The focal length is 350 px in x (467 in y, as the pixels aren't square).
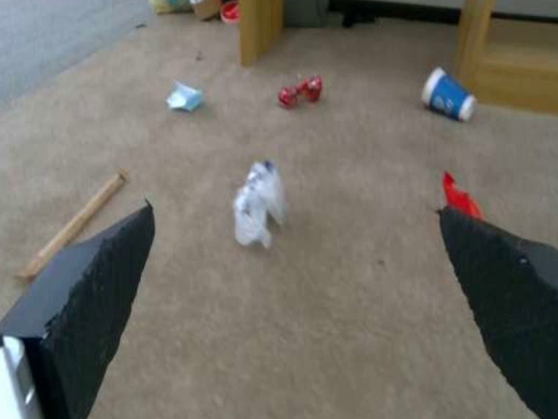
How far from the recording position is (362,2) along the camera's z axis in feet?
5.102

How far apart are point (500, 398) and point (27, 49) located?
160.8cm

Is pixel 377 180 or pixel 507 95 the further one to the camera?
pixel 507 95

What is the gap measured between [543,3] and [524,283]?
1679 mm

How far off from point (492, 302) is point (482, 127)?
3.091ft

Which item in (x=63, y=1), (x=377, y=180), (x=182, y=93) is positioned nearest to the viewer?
(x=377, y=180)

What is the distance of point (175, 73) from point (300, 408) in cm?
93.7

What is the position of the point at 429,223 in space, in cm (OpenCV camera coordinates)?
(28.0, 1.9, 66.0)

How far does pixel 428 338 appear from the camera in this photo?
0.497m

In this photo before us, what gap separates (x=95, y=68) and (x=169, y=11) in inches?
21.23

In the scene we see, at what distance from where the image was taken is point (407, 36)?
4.546 ft

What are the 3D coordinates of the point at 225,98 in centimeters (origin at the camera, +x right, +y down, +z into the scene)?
(-15.7, -24.1, 101.2)

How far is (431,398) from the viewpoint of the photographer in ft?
1.445

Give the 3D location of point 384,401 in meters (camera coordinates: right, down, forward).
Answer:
(0.131, 0.180, 0.436)

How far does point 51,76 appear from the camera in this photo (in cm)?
111.8

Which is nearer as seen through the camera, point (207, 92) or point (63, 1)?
point (207, 92)

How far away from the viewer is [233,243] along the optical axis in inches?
24.36

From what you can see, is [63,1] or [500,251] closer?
[500,251]

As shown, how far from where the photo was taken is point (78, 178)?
0.744m

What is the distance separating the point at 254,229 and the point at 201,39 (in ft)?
3.154

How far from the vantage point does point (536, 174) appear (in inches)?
30.09

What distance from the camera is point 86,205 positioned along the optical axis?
68.4cm

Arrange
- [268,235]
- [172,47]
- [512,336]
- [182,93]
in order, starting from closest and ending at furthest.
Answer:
[512,336], [268,235], [182,93], [172,47]
